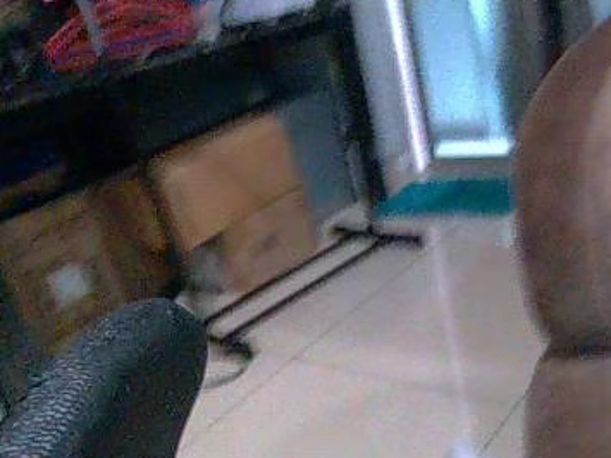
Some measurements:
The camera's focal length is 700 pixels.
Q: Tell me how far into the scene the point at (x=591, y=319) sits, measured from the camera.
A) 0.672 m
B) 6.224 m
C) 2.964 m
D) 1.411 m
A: A
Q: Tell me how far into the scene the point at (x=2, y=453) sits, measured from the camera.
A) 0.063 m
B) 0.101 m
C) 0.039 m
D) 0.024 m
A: A
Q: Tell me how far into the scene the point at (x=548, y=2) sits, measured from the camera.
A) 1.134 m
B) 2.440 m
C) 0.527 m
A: A
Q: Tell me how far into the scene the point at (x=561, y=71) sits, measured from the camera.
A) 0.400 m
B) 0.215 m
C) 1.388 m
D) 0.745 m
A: D
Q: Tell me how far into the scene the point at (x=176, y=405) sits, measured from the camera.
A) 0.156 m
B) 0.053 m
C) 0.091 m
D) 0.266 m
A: C
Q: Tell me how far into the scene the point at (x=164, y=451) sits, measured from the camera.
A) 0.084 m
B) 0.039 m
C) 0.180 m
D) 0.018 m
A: A
